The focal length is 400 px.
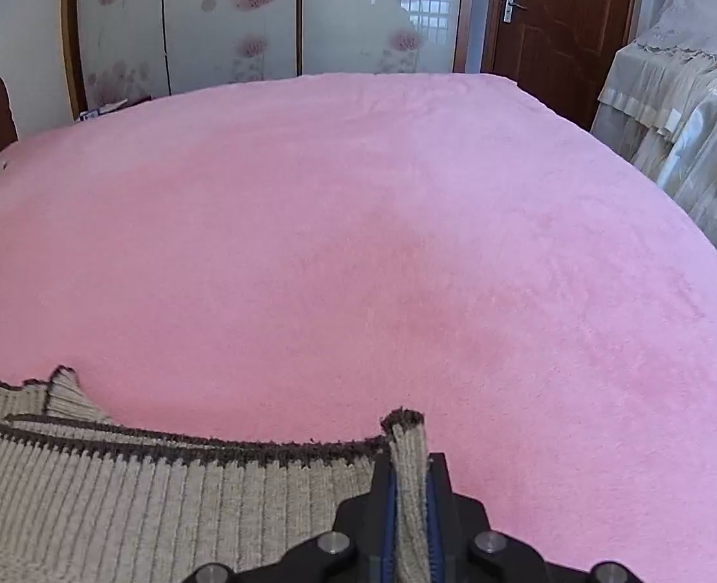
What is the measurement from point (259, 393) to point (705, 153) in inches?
43.09

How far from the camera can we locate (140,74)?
1.651m

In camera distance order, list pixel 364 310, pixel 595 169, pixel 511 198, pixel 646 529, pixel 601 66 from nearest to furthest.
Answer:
pixel 646 529
pixel 364 310
pixel 511 198
pixel 595 169
pixel 601 66

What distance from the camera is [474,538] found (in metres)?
0.069

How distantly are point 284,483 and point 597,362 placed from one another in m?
0.156

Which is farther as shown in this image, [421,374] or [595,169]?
[595,169]

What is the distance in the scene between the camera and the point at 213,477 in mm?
131

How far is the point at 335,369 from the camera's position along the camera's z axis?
178 mm

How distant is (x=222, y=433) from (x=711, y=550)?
217 millimetres

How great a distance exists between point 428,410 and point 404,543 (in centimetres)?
6.7

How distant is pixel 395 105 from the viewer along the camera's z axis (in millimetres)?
630

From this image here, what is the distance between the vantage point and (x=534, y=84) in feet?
6.757

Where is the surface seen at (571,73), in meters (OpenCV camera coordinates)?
(1.243, -1.448, 1.956)

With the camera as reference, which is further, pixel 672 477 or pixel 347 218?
pixel 347 218

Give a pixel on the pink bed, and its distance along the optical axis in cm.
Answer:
(408, 252), 25.0 cm

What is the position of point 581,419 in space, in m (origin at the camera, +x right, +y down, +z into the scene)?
(0.096, 0.053, 0.145)

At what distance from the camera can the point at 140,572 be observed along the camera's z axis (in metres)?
0.097

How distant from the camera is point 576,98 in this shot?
80.76 inches
